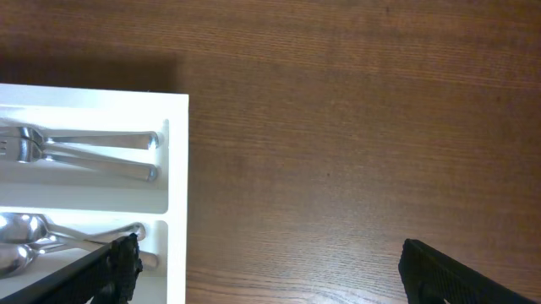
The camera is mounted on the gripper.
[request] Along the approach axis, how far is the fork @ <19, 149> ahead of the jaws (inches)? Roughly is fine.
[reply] 8 inches
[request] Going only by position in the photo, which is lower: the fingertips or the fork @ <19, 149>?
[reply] the fingertips
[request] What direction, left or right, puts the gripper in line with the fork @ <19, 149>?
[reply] left
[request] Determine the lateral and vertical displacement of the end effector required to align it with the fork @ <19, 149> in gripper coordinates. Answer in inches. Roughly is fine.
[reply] 11 inches to the left / 2 inches down
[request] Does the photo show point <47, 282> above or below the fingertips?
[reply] below
